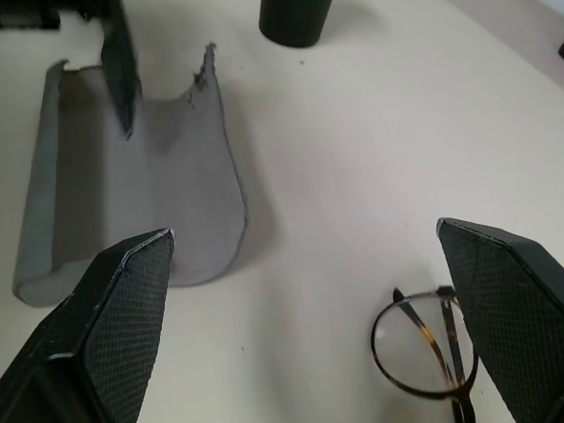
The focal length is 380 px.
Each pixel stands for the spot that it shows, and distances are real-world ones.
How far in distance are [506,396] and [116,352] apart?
0.074 meters

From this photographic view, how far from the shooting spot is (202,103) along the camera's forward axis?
24.4 cm

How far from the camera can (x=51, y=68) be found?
0.251 m

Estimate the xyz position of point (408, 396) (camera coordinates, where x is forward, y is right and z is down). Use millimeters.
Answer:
(166, 56, 82)

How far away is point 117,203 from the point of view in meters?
0.199

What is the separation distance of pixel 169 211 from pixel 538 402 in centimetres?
17.4

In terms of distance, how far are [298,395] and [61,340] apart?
12.4cm

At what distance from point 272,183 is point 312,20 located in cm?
17.4

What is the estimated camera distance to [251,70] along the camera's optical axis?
30.3 cm

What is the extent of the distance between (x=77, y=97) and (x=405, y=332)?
240 millimetres

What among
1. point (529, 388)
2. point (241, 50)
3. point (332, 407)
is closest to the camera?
point (529, 388)

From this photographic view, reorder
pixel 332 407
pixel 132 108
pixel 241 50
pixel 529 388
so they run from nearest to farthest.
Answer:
pixel 529 388
pixel 332 407
pixel 132 108
pixel 241 50

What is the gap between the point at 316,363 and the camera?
167 mm

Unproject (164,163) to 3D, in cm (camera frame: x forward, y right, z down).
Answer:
(21.9, -6.9, -2.8)

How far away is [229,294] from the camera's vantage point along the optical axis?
6.98 inches

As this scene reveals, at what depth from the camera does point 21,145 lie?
20.9 cm

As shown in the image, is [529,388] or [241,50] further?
[241,50]

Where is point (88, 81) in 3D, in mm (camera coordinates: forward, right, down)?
(249, -131, -88)

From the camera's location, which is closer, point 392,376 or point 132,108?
point 392,376

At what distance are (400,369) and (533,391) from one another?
11.5 centimetres

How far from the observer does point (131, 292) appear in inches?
2.82

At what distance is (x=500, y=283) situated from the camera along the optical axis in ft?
0.250

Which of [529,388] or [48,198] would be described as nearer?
[529,388]
